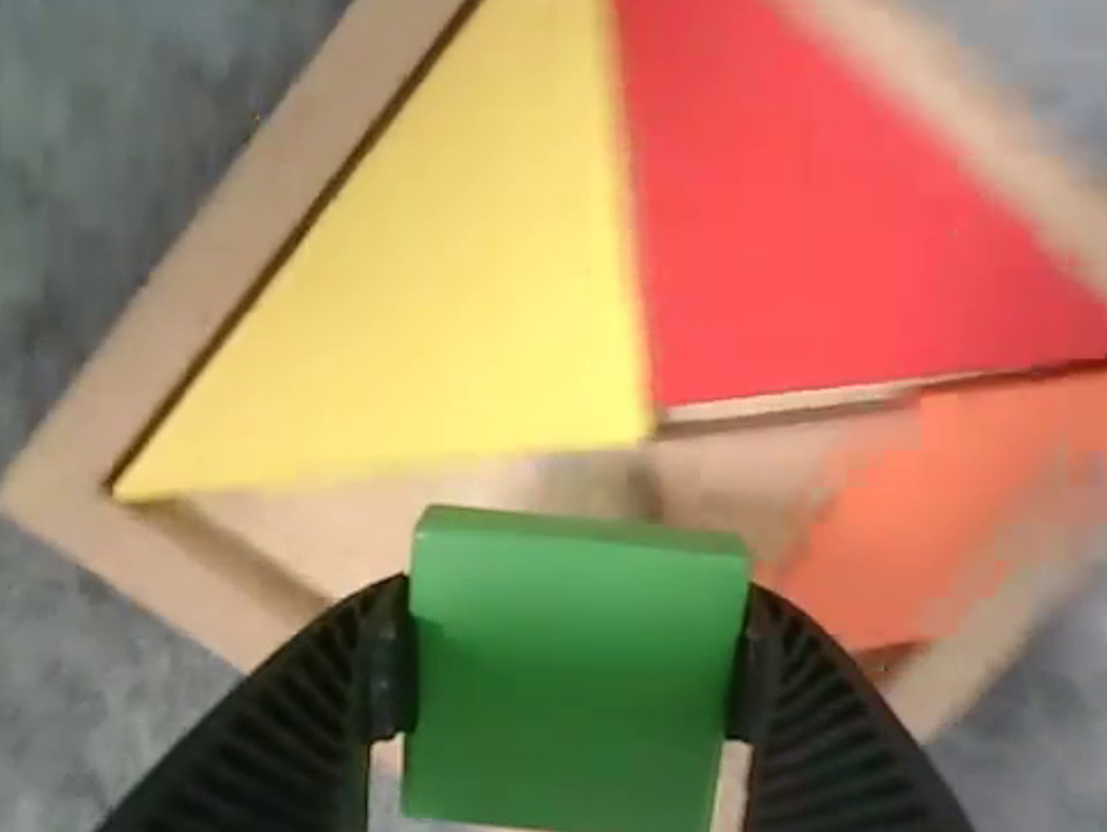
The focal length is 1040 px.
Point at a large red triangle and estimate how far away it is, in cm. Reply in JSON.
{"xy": [821, 249], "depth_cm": 14.6}
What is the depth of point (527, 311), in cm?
14.5
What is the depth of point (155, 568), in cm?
14.9
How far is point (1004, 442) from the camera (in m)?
0.154
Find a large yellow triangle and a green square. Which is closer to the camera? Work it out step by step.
Large yellow triangle: at (449, 318), depth ~ 14.5 cm
Green square: at (577, 640), depth ~ 11.7 cm
Compare the depths: 11.7 < 14.5
Answer: green square
